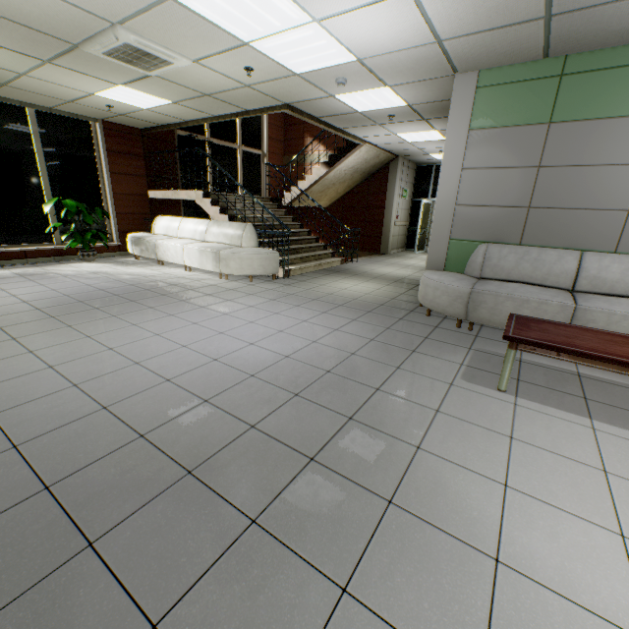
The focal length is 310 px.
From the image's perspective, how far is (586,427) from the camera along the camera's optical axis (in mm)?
2350

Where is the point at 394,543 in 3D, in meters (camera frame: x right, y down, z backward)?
(0.37, 1.06, -1.45)

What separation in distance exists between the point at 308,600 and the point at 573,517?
56.0 inches

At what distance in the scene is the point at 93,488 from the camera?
1656mm

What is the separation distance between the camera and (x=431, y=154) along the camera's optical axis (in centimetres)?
1012

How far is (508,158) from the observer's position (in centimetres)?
423

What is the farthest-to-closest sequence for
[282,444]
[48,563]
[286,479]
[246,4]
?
[246,4], [282,444], [286,479], [48,563]

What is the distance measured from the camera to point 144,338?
3.50 metres

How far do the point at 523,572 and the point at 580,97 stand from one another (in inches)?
193

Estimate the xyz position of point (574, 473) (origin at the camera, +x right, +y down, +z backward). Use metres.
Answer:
(1.58, 0.97, -1.91)

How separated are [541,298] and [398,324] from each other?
1.66 m

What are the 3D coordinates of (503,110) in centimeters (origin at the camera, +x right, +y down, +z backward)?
(249, -268, -414)

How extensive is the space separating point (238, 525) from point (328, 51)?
16.0 ft

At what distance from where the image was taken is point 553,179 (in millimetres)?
4020

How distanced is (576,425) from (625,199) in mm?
3078

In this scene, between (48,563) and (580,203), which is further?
(580,203)

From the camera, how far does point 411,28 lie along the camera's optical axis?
330 centimetres

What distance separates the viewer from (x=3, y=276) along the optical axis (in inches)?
231

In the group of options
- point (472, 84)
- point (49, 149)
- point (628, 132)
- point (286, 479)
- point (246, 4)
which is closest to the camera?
point (286, 479)

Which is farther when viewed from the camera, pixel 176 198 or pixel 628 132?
pixel 176 198

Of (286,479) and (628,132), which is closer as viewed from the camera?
(286,479)

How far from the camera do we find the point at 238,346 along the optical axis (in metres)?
3.42

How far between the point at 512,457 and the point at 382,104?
593cm
